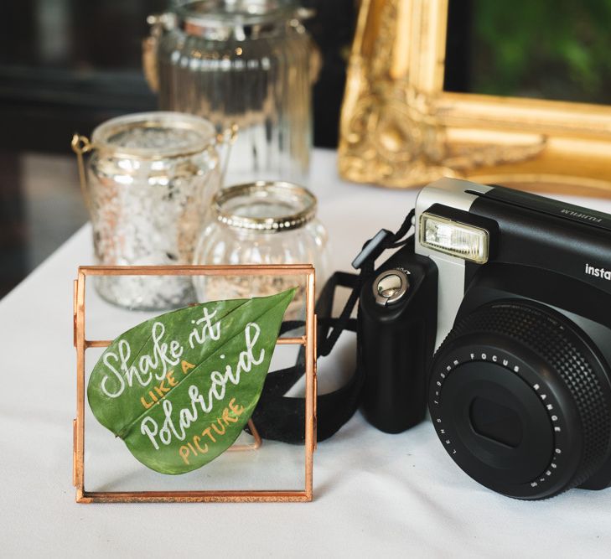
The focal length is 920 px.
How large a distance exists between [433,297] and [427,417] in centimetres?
9

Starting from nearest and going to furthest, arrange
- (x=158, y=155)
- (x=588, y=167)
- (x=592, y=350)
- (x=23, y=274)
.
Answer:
(x=592, y=350) → (x=158, y=155) → (x=588, y=167) → (x=23, y=274)

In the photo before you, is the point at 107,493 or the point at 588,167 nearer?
the point at 107,493

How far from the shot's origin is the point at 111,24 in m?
1.61

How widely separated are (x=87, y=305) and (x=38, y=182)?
105 cm

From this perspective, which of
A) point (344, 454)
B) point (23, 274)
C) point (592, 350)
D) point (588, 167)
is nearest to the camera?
point (592, 350)

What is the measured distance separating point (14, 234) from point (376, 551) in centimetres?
108

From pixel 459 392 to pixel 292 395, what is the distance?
10cm

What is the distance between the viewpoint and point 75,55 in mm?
1640

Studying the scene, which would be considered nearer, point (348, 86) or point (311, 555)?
point (311, 555)

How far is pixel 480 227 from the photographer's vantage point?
0.53m

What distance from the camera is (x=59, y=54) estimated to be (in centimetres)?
165

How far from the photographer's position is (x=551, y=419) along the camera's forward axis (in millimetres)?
483

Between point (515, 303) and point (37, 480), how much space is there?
0.98ft

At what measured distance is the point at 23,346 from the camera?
0.69 m

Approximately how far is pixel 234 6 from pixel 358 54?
0.44 ft

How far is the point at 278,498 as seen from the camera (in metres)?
0.53

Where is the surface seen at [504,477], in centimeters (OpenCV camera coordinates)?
(11, 11, 52)

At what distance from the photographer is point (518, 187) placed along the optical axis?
931mm

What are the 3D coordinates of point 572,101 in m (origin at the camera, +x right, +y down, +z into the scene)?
(0.27, -0.18, 0.92)

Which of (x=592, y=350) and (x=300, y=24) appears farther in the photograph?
(x=300, y=24)

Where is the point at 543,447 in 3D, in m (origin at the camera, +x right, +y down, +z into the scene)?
(0.13, 0.09, 0.49)

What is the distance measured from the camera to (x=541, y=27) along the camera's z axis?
951 mm
